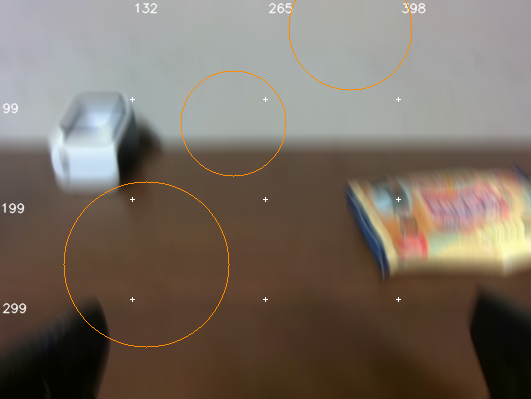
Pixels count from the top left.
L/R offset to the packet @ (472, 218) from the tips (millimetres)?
196 millimetres right
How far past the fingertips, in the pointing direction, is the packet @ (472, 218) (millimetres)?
around 256 millimetres
